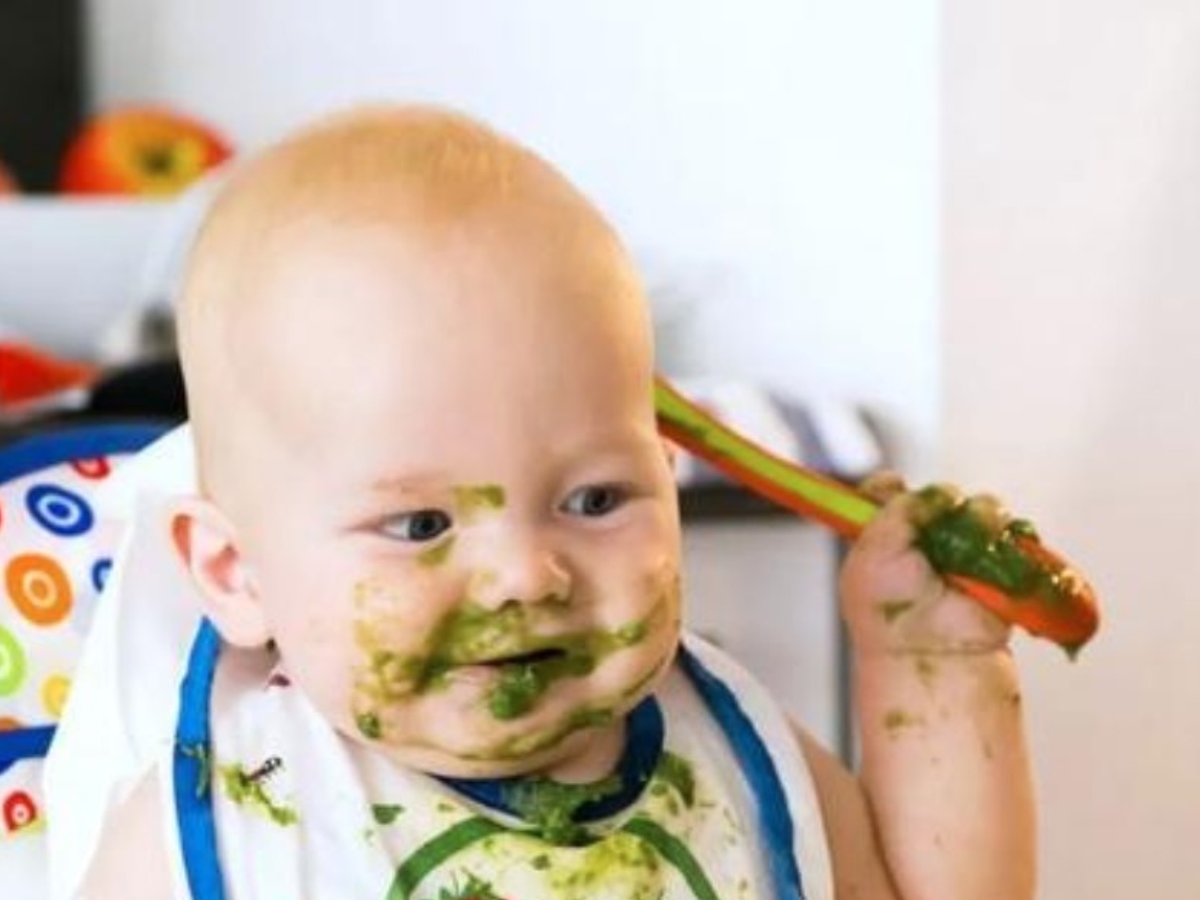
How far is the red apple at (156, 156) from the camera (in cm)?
212.6
